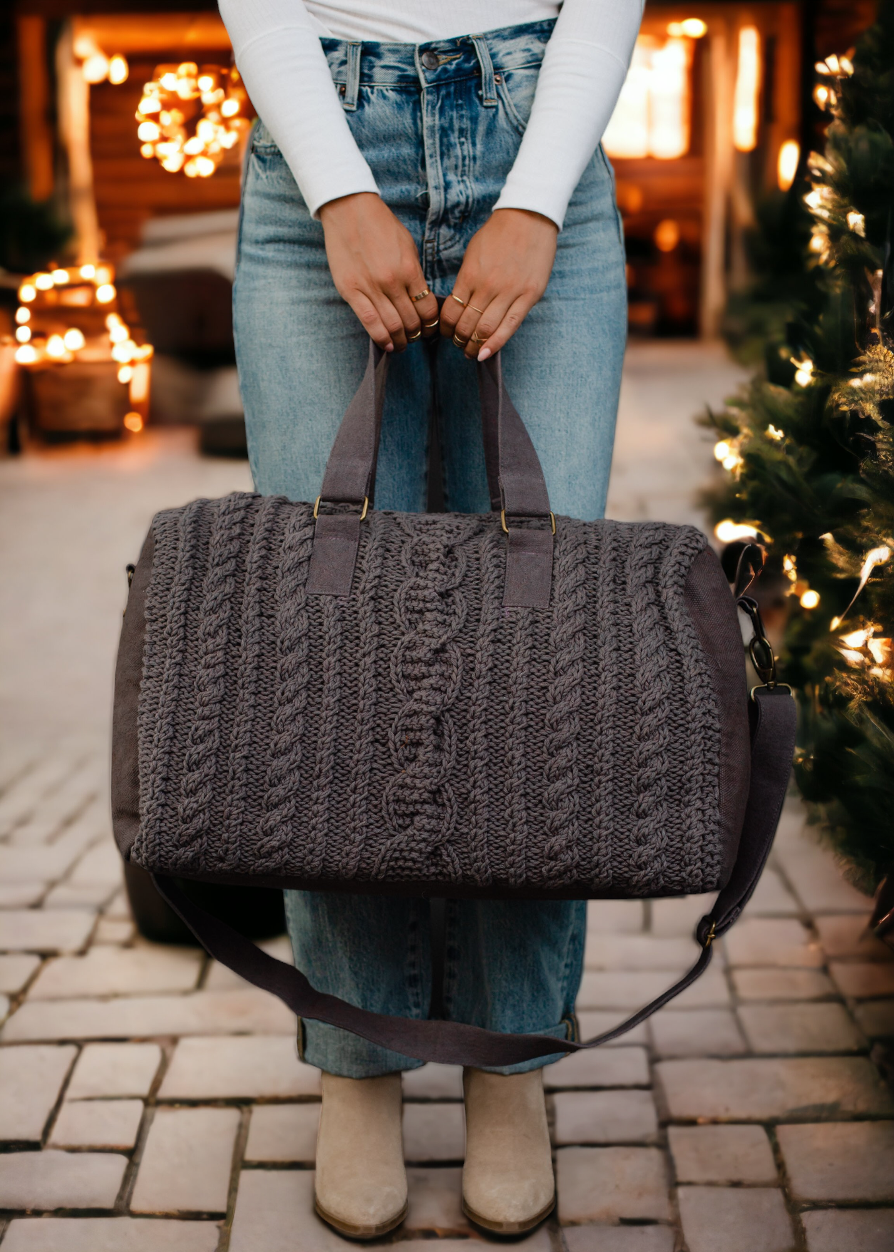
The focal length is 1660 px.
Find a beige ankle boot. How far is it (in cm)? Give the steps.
Position in the image: (360, 1155)
Opposite edges: (359, 1078), (362, 1238)
Span in the image = √((362 - 359)² + (1238 - 1078)²) = 160 px
Real span ≈ 15.1 cm
Depth = focal length · real span / span in the image = 1660 · 15.1 / 160 = 156.7 cm
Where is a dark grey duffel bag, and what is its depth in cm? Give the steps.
Position in the image: (438, 710)
Opposite edges: (118, 680), (789, 740)
Span in the image = √((789 - 118)² + (740 - 680)²) = 674 px
Real span ≈ 54.5 cm
Depth = focal length · real span / span in the image = 1660 · 54.5 / 674 = 134.2 cm
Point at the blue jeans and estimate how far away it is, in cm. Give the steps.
Position in the image: (309, 397)
Opposite edges: (414, 1065), (429, 44)
Span in the image = √((429 - 414)² + (1065 - 44)²) = 1021 px
Real span ≈ 91.6 cm
Depth = focal length · real span / span in the image = 1660 · 91.6 / 1021 = 148.9 cm
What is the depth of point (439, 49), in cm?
142.3
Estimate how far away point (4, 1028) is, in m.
1.878
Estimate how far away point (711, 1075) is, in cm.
178.8
